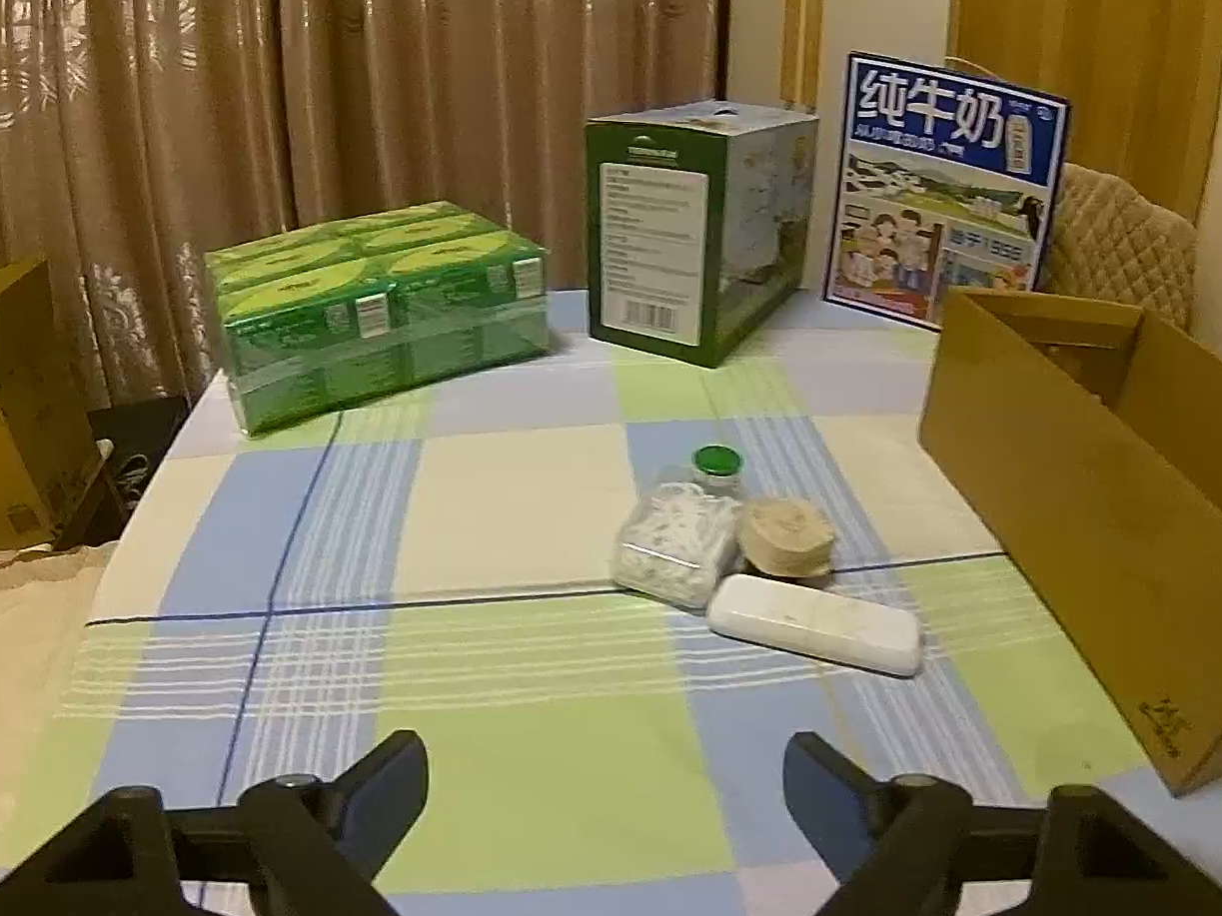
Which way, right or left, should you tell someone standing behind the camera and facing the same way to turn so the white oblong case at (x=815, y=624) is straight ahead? Right
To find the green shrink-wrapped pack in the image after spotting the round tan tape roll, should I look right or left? Left
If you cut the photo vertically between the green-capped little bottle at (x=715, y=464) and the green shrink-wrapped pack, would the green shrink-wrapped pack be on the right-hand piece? No
